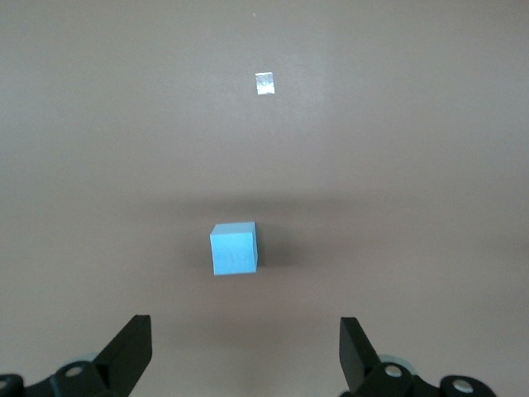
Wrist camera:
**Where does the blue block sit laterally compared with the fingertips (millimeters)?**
Left by 36mm

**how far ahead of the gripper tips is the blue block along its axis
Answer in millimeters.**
285mm

